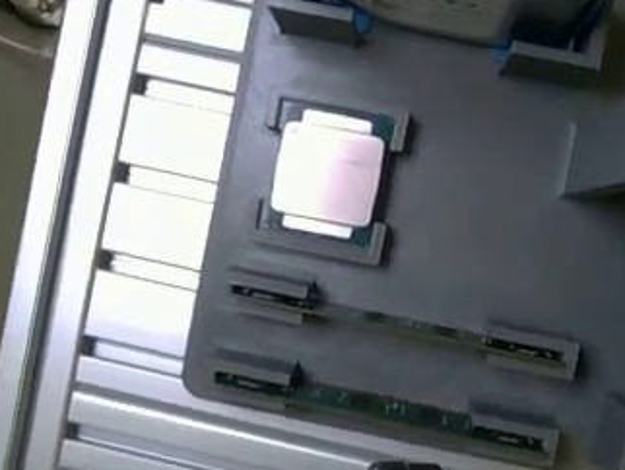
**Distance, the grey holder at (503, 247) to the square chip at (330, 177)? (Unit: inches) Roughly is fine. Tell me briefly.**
The distance is about 3 in.

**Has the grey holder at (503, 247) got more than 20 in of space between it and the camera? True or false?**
false

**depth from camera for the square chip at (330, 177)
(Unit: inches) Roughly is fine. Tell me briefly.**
I'd say 12 in.

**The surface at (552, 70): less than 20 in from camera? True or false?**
true

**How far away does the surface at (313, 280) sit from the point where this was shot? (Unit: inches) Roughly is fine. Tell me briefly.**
About 13 in from the camera.

